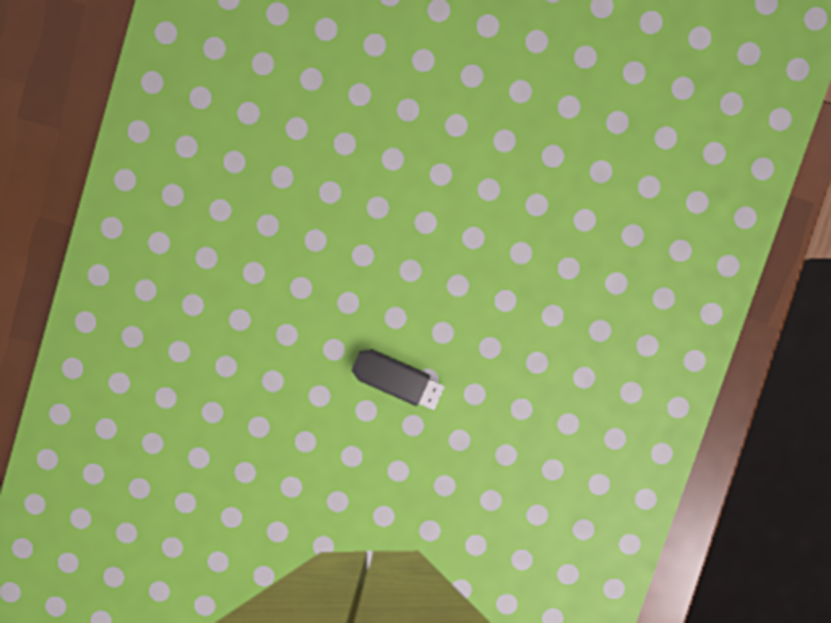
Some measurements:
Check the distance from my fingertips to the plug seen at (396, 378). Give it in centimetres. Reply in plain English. Distance is 24.2 centimetres.
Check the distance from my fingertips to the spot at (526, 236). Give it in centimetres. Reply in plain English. Distance is 26.6 centimetres.
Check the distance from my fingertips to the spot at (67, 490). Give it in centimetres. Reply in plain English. Distance is 32.4 centimetres.
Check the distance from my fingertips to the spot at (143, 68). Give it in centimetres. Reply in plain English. Distance is 32.8 centimetres.
